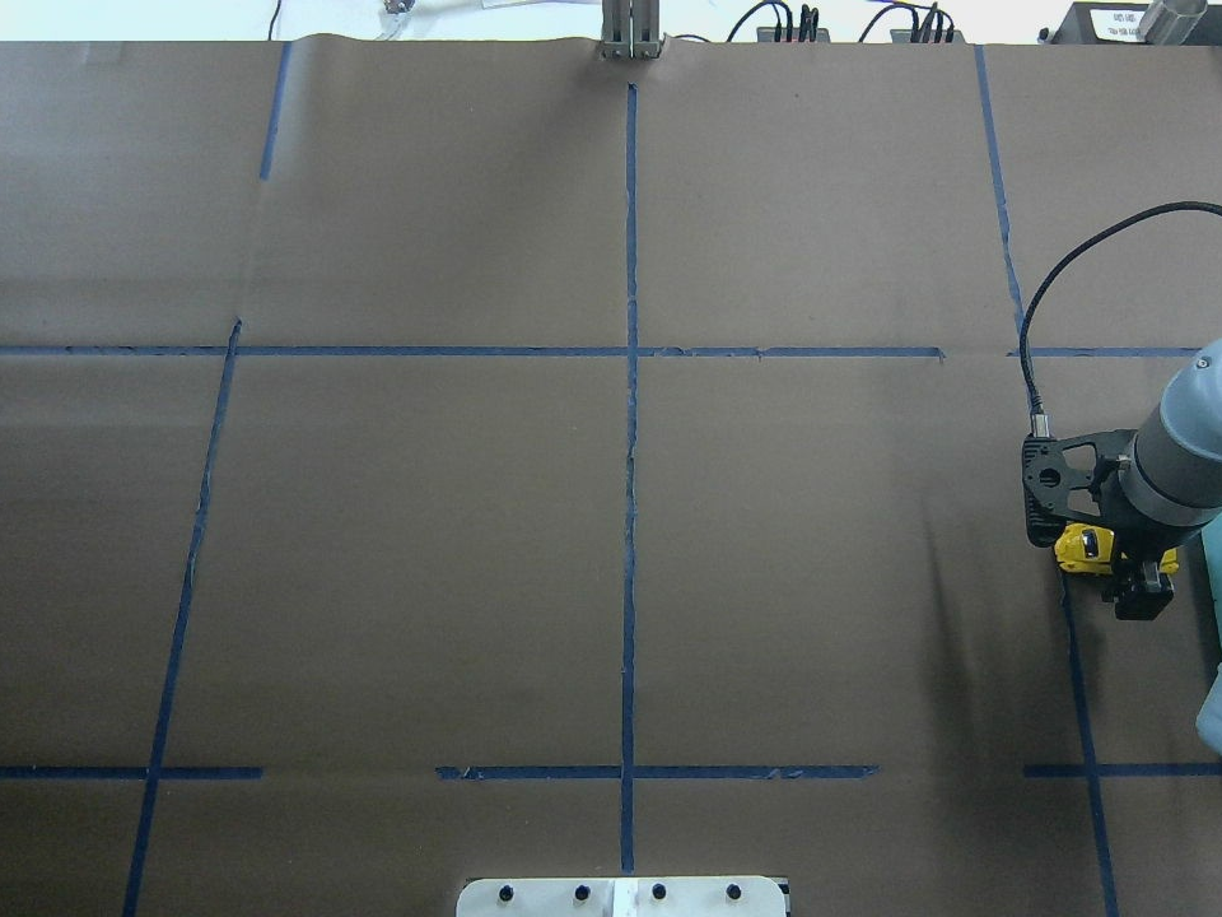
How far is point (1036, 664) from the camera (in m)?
0.79
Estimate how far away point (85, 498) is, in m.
0.83
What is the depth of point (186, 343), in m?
0.90
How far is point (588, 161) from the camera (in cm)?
98.0
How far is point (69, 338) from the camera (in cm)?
89.4
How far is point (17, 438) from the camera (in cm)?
85.7
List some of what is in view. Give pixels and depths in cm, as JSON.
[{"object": "metal cylinder weight", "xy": [1162, 22], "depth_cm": 107.9}, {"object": "aluminium frame post", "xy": [632, 28], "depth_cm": 99.1}]
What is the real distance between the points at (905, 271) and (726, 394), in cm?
23.9
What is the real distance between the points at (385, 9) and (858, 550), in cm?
95.1
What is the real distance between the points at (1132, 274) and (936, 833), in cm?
60.3
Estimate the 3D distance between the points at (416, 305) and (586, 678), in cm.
41.9
